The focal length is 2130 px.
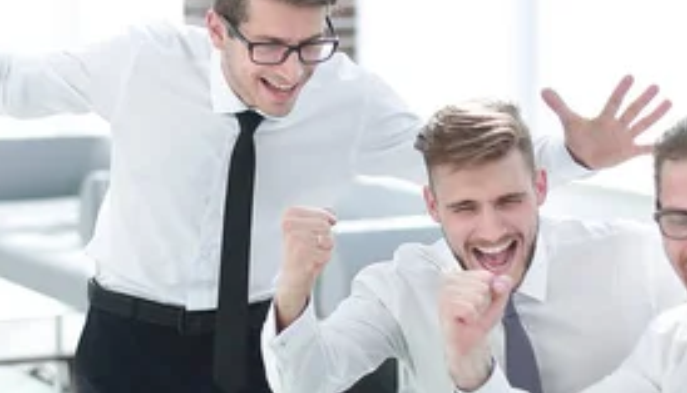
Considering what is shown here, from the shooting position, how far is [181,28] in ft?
12.0

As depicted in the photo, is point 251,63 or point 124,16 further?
point 124,16

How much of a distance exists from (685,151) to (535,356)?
53cm

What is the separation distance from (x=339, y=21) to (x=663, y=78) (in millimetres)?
1930

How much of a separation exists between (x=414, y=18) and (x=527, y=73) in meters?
0.66

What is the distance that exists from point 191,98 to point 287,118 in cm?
16

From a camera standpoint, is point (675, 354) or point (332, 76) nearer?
point (675, 354)

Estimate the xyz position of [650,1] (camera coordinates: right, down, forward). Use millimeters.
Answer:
(1182, -752, 8262)

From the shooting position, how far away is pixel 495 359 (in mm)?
2937

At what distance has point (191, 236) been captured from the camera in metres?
3.59

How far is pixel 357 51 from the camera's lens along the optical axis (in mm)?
9649

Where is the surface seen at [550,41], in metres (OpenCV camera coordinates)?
(0.86, -0.65, 8.96)

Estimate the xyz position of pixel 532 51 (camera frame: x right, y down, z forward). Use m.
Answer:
(0.80, -0.61, 9.05)

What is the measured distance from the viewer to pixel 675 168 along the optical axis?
2737mm

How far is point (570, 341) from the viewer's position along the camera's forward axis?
316 centimetres

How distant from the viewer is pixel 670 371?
9.48ft

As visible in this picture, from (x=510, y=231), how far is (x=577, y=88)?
581 centimetres

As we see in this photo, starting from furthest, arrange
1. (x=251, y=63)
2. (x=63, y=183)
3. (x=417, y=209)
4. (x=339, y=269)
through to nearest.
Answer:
(x=63, y=183), (x=417, y=209), (x=339, y=269), (x=251, y=63)

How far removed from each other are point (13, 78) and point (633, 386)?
131 centimetres

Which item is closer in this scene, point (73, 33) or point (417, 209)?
point (417, 209)

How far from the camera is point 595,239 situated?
10.5ft

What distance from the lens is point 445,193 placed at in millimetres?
3013

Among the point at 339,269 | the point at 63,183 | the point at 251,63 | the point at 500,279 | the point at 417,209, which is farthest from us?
the point at 63,183
